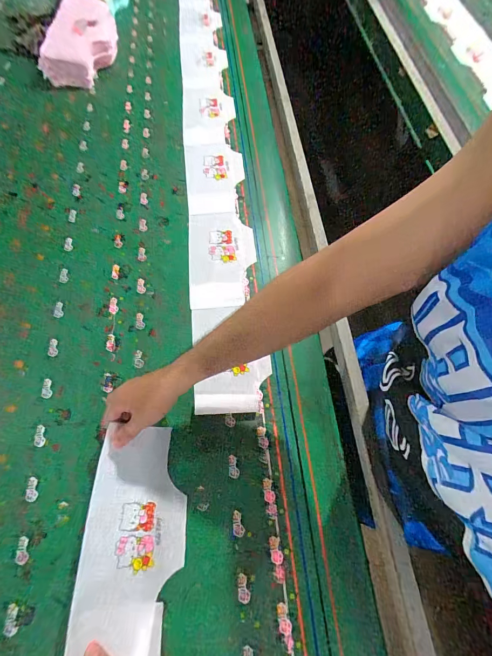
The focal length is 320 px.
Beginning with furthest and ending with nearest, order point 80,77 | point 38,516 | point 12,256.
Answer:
point 80,77 → point 12,256 → point 38,516

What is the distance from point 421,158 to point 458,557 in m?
1.112

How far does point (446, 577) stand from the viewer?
439 millimetres

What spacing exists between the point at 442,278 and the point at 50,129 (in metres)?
1.015

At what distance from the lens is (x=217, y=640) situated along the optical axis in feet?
1.364

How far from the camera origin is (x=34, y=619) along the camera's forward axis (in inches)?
16.65

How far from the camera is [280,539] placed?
0.461 meters

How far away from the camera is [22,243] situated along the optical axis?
27.01 inches

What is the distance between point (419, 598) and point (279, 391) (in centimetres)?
33.5

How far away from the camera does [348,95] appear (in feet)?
3.557

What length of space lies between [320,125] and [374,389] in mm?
1044

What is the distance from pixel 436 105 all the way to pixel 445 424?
4.265 ft

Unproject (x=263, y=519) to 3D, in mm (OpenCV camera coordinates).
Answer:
(26, 283, 471)

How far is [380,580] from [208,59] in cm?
139.3

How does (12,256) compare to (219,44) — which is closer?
(12,256)

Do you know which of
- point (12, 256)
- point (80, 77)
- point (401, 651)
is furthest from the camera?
point (80, 77)

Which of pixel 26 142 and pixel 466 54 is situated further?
pixel 466 54

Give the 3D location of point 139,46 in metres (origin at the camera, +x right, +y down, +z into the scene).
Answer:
(-0.369, -0.977, 1.105)

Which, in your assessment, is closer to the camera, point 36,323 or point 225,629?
point 225,629

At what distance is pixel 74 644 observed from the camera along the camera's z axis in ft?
1.231

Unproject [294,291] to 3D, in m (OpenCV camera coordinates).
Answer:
(0.058, -0.044, 0.379)

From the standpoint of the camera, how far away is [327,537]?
1.582 feet

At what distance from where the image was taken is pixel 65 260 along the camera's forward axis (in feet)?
2.178
